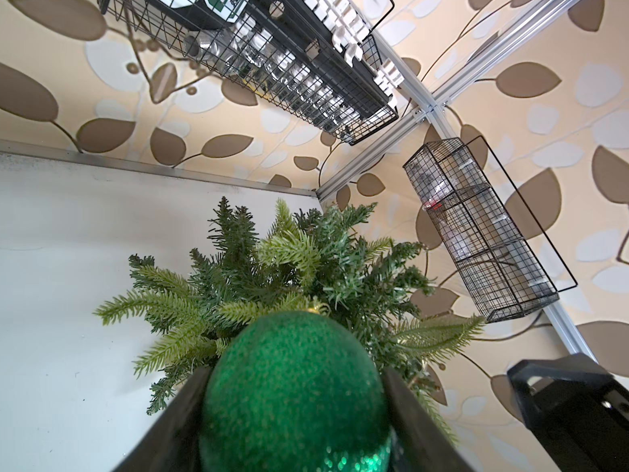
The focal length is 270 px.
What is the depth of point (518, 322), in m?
0.608
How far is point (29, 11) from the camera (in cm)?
29.9
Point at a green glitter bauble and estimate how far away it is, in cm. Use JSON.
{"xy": [295, 412], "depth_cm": 6.5}
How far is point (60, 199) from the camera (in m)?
0.414
